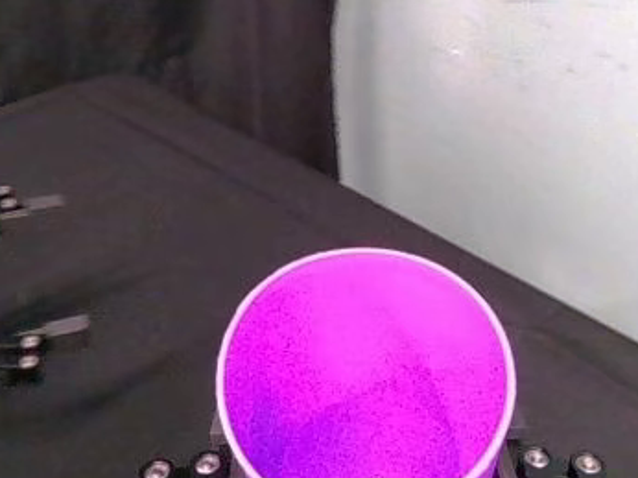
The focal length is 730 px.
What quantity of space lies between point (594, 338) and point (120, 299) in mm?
304

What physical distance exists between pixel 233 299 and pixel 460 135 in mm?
452

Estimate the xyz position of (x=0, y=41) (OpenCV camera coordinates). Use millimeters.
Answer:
(-321, -199, 717)

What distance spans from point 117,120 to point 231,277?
0.290 meters

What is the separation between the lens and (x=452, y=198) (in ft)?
2.964

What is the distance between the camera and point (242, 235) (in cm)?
54.7

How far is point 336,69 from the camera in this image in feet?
3.193

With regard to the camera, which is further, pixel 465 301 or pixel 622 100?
pixel 622 100

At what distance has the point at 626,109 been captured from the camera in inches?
26.07

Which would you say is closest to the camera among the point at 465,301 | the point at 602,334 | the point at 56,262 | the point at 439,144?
the point at 465,301

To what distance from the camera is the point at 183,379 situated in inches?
17.04

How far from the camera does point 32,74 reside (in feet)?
2.479

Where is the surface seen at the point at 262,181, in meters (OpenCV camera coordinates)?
(-0.047, -0.049, 0.608)

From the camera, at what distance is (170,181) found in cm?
61.7

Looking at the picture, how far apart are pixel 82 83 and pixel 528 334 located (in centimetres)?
57.2

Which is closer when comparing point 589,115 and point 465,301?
point 465,301

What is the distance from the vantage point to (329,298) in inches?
6.95

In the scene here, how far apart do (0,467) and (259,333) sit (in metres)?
0.283

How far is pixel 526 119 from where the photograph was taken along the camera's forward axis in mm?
759

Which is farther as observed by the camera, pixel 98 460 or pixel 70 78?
pixel 70 78

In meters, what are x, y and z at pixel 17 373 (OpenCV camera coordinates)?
(-0.136, 0.060, 0.331)

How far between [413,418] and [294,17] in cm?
68.2

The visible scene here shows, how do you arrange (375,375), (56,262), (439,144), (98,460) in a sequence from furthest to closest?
(439,144) → (56,262) → (98,460) → (375,375)
